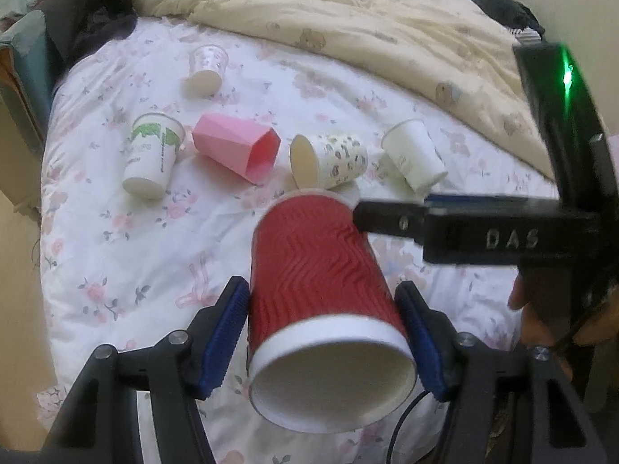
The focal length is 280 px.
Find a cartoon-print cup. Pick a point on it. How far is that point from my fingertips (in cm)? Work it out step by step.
Where the fingertips would meet: pixel (320, 285), depth: about 13.1 cm
Cartoon-print cup: pixel (323, 161), depth: about 27.3 cm
Ahead = object depth - fingertip depth = 27.3 - 13.1 = 14.2 cm
Right of the fingertips: about 0.2 cm
Down from the fingertips: about -8.7 cm
Distance = sqrt(ahead^2 + right^2 + down^2) = sqrt(14.2^2 + 0.2^2 + (-8.7)^2) = 16.7 cm
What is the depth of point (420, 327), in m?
0.08
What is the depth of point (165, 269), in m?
0.24
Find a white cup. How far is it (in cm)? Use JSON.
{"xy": [156, 137], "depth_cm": 25.2}
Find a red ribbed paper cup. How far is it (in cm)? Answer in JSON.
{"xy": [331, 359], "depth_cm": 7.6}
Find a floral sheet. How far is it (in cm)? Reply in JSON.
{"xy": [129, 270], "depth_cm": 22.5}
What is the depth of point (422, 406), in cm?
19.4
